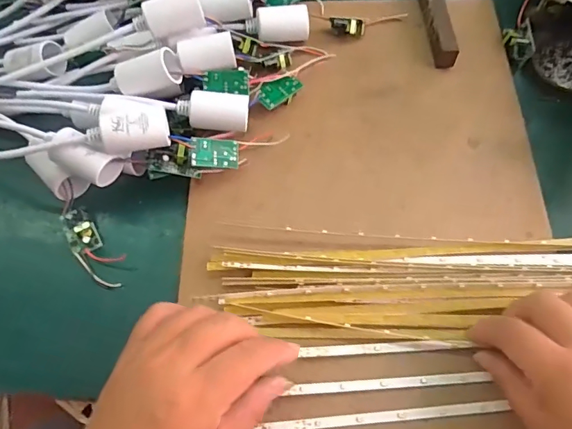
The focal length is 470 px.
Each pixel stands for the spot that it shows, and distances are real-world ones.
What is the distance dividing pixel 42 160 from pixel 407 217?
268mm

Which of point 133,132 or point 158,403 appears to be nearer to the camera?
point 158,403

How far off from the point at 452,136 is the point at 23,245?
1.116 feet

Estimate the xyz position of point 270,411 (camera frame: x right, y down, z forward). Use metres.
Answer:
(-0.010, 0.122, 0.291)

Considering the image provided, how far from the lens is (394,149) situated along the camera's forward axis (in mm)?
364

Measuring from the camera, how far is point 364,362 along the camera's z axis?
304mm

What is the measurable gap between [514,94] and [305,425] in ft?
1.003

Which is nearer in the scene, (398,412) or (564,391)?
(564,391)

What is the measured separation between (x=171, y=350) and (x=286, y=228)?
0.405 ft

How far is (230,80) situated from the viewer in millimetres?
369

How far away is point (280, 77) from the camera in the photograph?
38.0cm

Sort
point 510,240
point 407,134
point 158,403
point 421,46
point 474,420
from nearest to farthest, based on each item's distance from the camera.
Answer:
1. point 158,403
2. point 474,420
3. point 510,240
4. point 407,134
5. point 421,46

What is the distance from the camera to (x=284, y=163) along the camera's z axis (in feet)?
1.196

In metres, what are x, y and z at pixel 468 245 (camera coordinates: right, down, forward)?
(0.127, 0.021, 0.326)

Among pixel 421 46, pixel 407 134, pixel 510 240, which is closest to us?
pixel 510 240

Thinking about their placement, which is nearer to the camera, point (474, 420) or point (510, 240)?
point (474, 420)

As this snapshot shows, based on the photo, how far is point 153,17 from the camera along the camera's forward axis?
34.9 cm

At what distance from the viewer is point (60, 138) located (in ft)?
1.063

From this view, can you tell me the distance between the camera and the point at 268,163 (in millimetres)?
365

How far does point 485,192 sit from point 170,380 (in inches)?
9.99

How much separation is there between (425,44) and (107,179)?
0.286 m

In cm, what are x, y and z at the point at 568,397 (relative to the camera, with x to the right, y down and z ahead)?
(14.0, 9.1, 23.4)

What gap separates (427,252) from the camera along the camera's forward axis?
0.325 m
